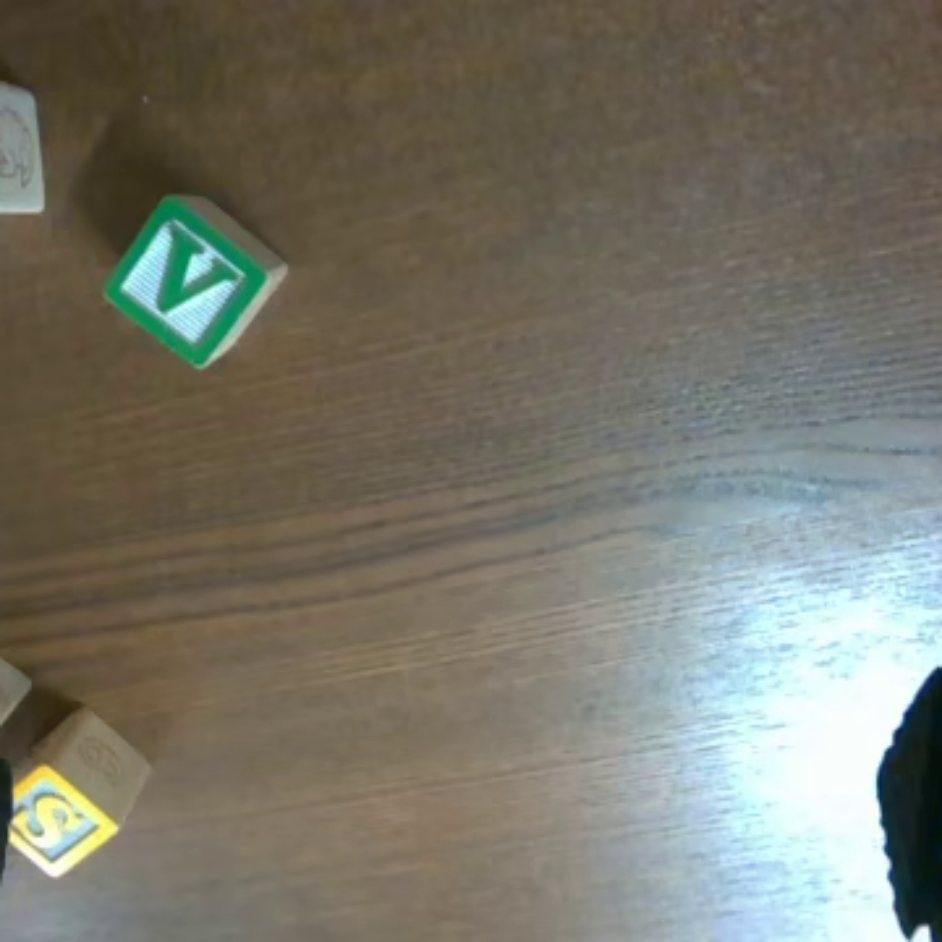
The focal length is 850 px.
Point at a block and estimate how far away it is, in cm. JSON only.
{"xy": [194, 278], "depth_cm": 20.2}
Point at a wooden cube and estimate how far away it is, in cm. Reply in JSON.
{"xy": [79, 786], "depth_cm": 24.8}
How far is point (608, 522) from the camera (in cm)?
24.9
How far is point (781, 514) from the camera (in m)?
0.25
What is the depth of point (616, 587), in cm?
25.5
